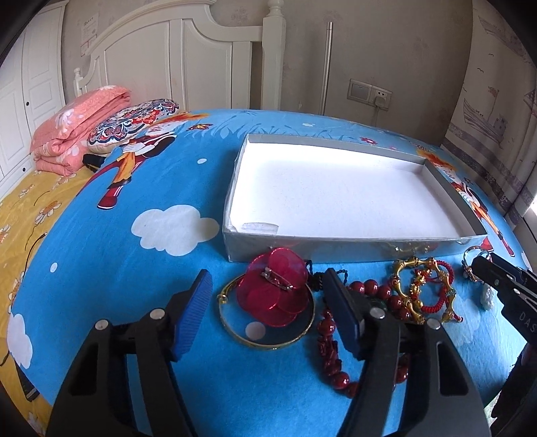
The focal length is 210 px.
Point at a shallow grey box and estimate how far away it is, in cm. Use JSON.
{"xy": [376, 246], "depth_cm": 13.9}
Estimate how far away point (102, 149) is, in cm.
47.4
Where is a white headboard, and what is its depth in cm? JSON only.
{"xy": [174, 56], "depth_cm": 64.6}
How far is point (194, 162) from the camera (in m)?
0.26
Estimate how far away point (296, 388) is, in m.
0.09
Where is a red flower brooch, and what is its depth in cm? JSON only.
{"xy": [274, 291], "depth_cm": 11.5}
